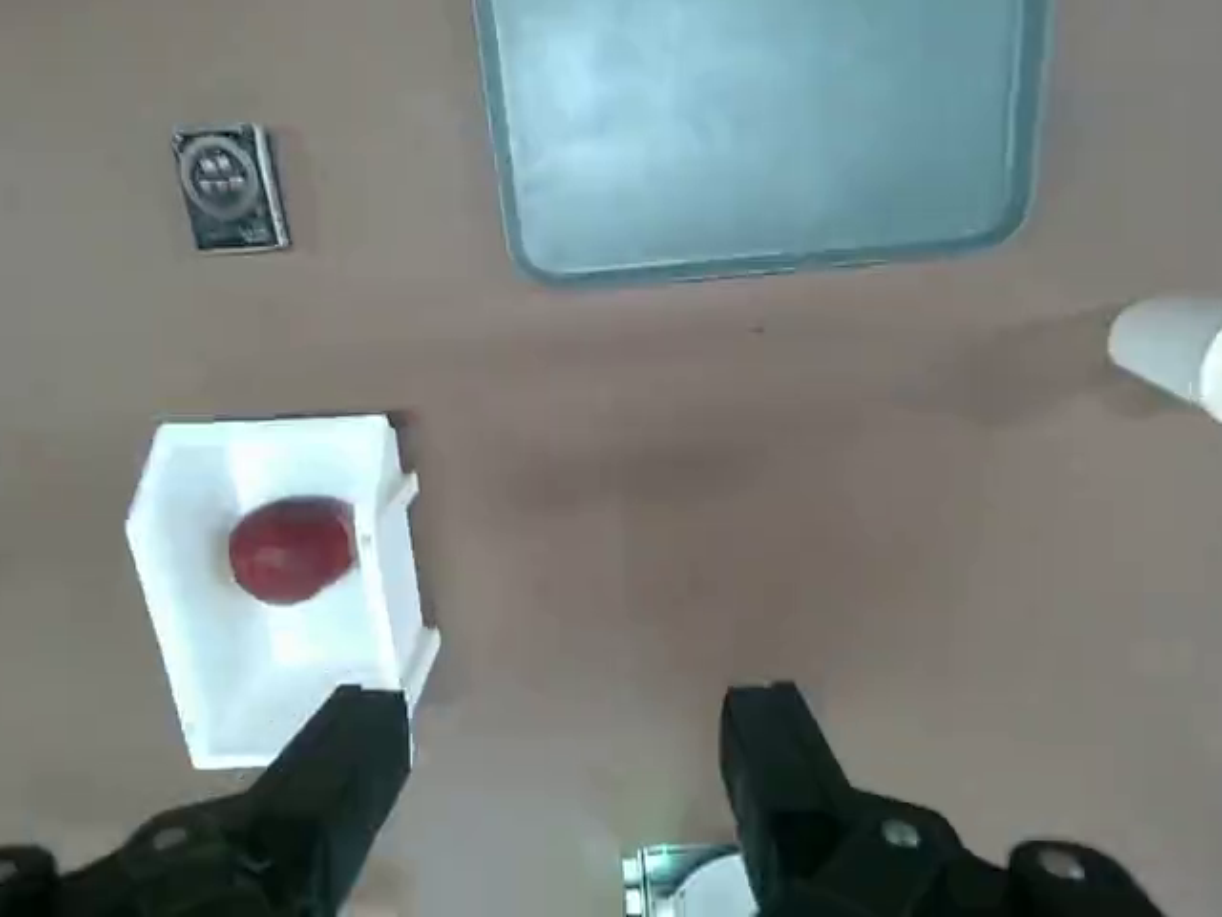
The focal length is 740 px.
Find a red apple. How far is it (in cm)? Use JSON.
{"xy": [291, 549], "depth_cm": 50.7}
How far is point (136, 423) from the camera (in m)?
0.54
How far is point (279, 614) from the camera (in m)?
0.59
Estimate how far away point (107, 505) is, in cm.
56.2
